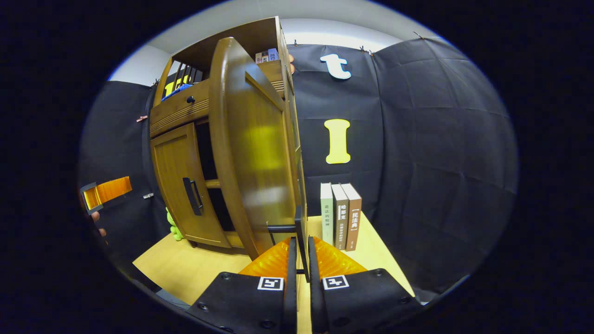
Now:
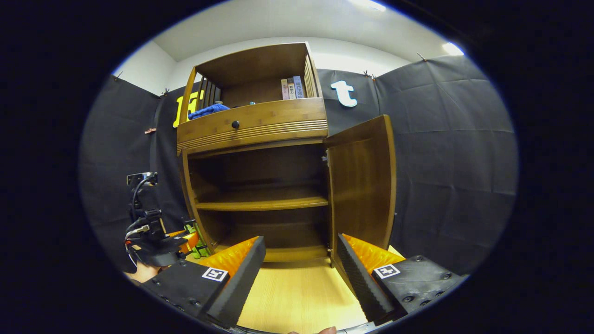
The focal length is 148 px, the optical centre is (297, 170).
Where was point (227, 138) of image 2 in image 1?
[185, 113]
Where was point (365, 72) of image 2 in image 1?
[362, 47]
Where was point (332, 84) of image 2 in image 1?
[322, 57]
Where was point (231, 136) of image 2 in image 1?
[188, 111]
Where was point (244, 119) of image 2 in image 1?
[199, 94]
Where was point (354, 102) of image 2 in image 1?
[348, 74]
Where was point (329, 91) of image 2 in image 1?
[318, 64]
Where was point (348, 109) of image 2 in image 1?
[341, 81]
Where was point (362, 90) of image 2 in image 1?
[357, 63]
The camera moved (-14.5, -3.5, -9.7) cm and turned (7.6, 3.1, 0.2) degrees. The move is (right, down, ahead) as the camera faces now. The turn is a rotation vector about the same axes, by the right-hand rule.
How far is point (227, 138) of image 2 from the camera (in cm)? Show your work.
In image 1: (185, 113)
Lens distortion: too large to triangulate
Depth ≈ 44.0 cm
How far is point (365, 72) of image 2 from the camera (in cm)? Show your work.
In image 1: (362, 47)
Lens distortion: too large to triangulate
Depth ≈ 99.5 cm
